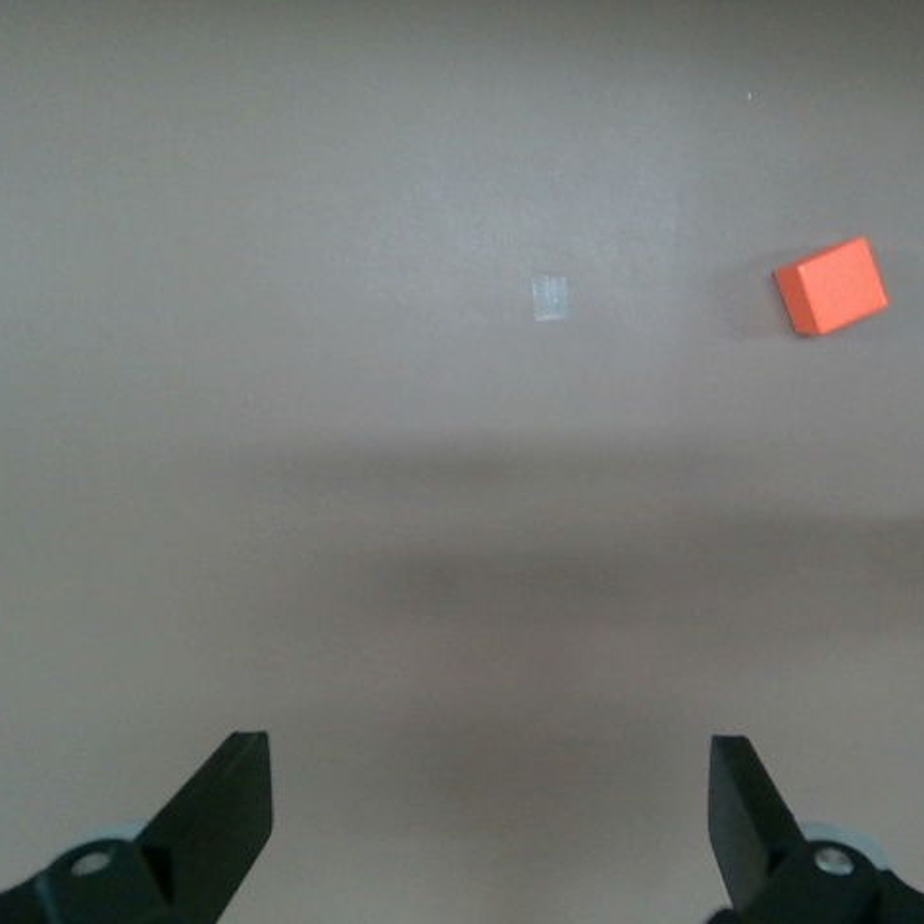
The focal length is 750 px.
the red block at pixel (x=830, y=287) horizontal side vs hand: Right
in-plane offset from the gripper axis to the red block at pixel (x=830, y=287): Right: 0.20 meters / up: 0.15 meters
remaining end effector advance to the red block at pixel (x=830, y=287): 0.35 meters
